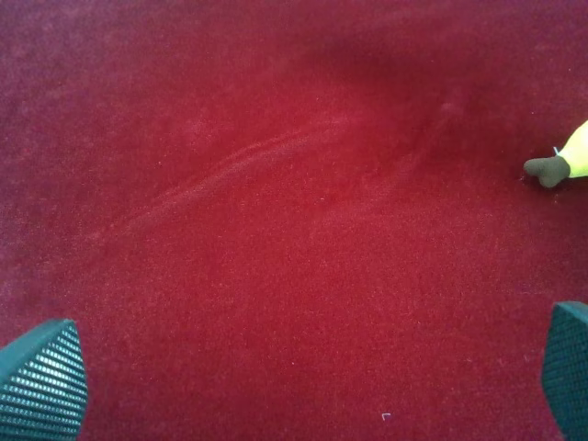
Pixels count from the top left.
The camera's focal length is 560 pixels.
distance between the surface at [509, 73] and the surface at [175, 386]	39.9 cm.
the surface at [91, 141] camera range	48.8 cm.
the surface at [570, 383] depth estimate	11.0 cm.
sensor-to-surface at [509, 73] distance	52.1 cm.
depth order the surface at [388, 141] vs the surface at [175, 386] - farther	The surface at [388, 141].
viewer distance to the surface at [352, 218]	43.5 cm.
